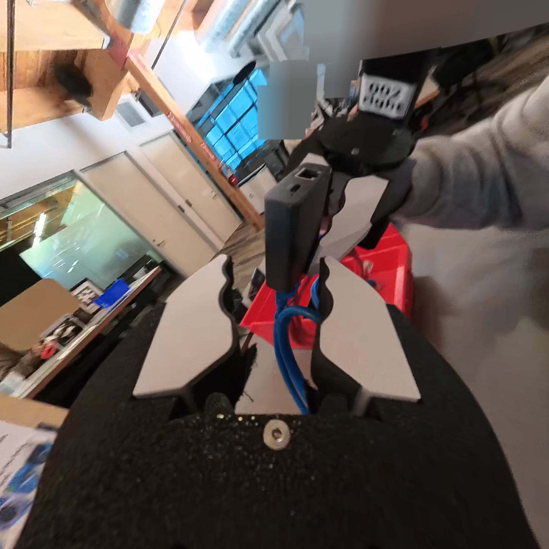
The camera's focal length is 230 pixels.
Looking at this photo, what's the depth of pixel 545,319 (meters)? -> It's about 0.270 m away.
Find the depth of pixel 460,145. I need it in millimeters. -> Close to 263 mm.
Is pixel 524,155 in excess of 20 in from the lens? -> No.
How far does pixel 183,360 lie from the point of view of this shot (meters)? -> About 0.069 m.
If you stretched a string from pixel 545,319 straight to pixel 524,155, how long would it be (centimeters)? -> Roughly 18.9 cm.
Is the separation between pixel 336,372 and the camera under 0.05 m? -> No.
